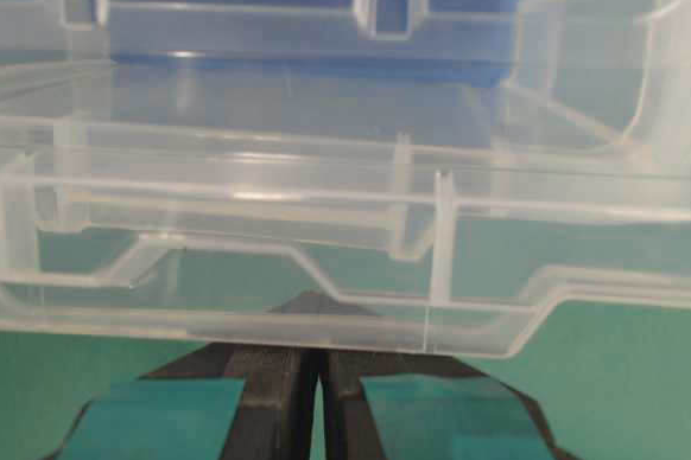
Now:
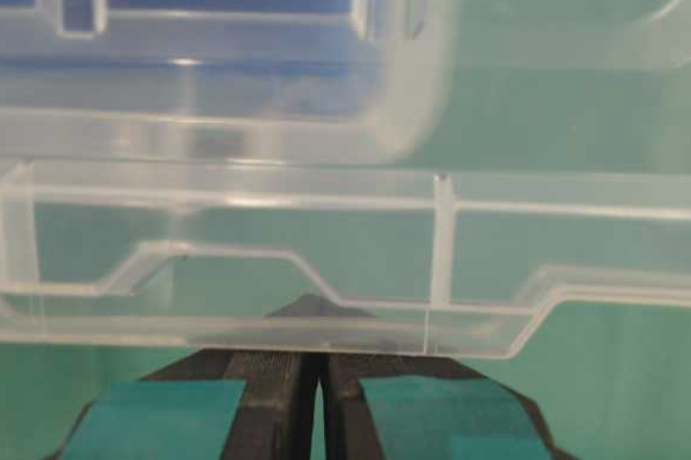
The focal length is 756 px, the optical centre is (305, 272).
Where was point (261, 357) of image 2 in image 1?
on the gripper
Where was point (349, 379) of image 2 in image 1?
on the gripper
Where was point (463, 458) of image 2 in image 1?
on the gripper
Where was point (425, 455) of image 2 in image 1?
on the gripper
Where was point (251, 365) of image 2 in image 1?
on the gripper
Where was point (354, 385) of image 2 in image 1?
on the gripper
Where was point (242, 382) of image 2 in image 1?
on the gripper
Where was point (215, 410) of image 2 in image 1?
on the gripper
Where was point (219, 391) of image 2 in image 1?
on the gripper
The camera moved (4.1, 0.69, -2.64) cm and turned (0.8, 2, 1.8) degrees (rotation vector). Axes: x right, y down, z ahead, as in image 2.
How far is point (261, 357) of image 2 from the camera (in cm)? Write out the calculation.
In image 1: it moves with the camera, so can't triangulate
Depth by eye ≈ 10.4 cm
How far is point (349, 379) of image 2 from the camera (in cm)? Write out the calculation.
In image 1: it moves with the camera, so can't triangulate
Depth by eye ≈ 9.8 cm
